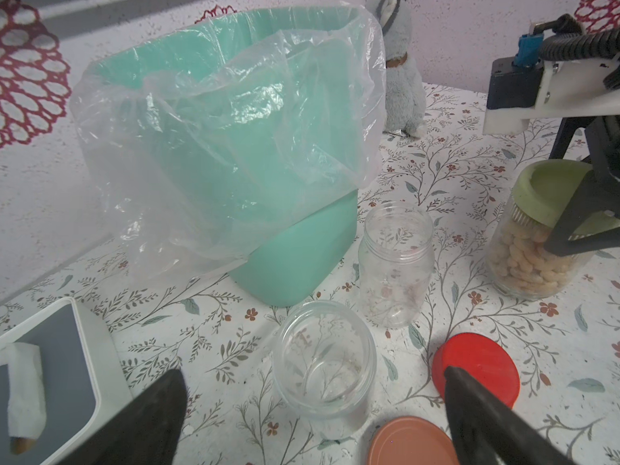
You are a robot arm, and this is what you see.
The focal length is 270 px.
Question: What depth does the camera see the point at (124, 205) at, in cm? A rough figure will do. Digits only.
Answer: 19

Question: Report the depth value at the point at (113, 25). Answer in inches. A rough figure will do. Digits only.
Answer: 17

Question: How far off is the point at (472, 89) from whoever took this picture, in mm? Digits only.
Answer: 690

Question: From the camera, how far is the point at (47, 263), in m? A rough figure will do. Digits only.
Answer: 0.49

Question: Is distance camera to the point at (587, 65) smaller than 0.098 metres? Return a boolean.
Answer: false

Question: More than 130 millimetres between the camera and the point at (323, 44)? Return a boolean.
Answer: true

